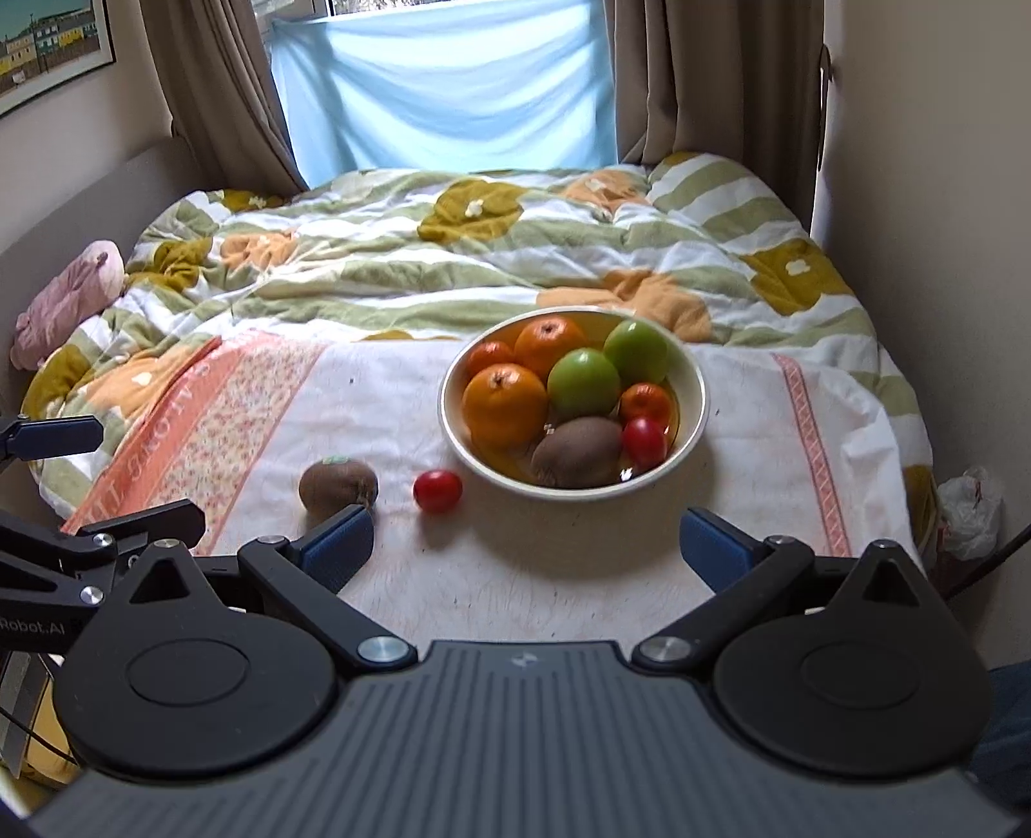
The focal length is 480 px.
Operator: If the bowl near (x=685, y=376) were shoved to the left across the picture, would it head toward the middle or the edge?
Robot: The middle.
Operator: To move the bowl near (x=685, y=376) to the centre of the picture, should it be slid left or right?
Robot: Left.
